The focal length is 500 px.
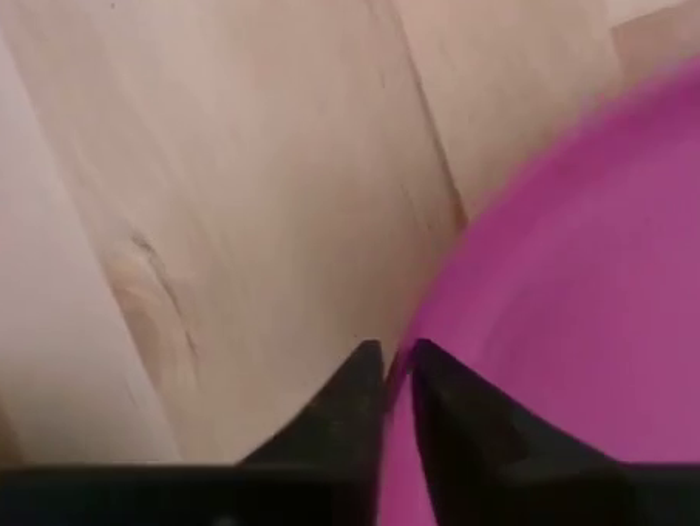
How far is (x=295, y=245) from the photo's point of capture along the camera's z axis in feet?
0.415

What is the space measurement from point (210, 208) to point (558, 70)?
0.091 metres

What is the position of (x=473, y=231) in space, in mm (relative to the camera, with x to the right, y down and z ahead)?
(30, -8, 120)

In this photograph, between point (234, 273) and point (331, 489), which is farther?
point (234, 273)

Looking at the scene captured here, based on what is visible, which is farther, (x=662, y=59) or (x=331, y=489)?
(x=662, y=59)

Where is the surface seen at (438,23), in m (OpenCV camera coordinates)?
(0.021, -0.056, 0.119)

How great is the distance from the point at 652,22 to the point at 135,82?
12.5 cm

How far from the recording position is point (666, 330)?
0.395ft

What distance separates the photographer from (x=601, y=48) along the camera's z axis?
11.9cm

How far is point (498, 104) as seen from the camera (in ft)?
0.397

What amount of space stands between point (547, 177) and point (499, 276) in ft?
0.083

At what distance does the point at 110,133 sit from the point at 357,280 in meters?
0.071

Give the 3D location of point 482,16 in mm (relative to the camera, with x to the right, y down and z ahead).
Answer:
(31, -58, 118)

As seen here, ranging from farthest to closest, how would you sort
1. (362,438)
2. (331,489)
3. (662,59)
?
1. (662,59)
2. (362,438)
3. (331,489)

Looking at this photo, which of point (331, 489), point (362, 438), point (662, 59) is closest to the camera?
point (331, 489)

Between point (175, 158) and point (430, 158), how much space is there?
0.063 m

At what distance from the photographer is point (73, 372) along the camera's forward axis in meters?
0.132

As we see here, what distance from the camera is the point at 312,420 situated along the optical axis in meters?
0.069

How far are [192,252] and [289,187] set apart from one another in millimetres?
30

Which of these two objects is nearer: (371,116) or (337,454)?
(337,454)

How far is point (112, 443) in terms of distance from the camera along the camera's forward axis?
5.30 inches

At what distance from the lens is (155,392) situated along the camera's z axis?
132mm

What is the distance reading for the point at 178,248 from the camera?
0.127 meters
